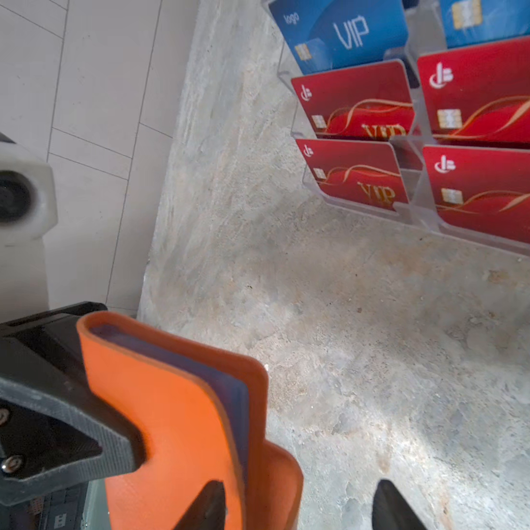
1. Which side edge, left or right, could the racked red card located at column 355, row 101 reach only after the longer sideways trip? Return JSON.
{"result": "left"}
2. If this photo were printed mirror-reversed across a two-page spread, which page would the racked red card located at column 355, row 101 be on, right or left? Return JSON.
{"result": "left"}
